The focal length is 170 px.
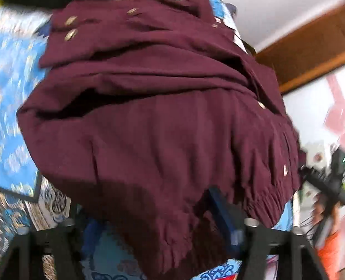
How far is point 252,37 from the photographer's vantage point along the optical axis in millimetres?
1748

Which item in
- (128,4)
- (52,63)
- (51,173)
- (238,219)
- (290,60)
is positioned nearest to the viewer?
(238,219)

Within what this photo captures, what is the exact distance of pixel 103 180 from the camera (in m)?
0.104

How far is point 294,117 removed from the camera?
107.9 centimetres

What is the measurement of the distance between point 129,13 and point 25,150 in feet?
0.701

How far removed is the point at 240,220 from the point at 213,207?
0.063 ft

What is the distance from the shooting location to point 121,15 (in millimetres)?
178

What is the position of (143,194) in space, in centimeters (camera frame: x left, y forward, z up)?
(1.9, 10.7, -3.6)

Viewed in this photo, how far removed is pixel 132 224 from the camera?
0.340 ft

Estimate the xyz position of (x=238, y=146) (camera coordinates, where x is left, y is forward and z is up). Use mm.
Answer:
(-54, 133, -5)

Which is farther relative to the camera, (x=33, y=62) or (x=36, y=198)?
(x=33, y=62)

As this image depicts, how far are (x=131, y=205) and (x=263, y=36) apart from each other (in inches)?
97.20

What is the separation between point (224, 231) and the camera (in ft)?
0.242

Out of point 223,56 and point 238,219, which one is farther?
point 223,56

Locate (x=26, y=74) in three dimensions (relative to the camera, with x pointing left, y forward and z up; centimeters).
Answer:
(17.8, 13.9, 8.4)

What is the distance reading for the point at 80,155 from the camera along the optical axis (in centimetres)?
11.0

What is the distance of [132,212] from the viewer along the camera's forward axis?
0.340 ft

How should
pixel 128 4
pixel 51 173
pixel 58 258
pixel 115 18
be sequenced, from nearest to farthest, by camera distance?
pixel 58 258 → pixel 51 173 → pixel 115 18 → pixel 128 4

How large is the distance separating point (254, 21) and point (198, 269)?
2.236 metres

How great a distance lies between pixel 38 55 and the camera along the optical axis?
151 mm

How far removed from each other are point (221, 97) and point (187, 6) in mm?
253

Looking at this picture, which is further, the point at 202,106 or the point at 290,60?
the point at 290,60
